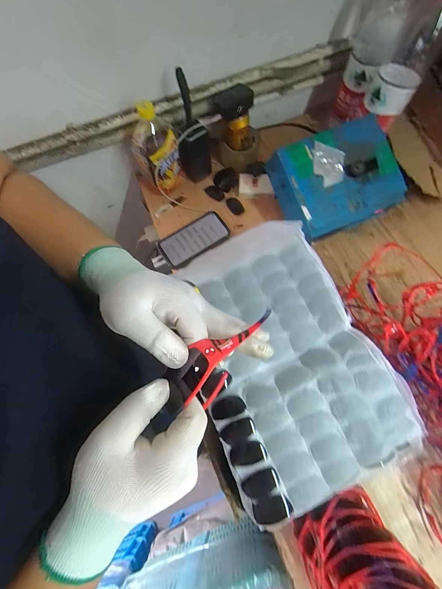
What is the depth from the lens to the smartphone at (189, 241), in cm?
60.7
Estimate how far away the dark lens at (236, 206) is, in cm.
63.0
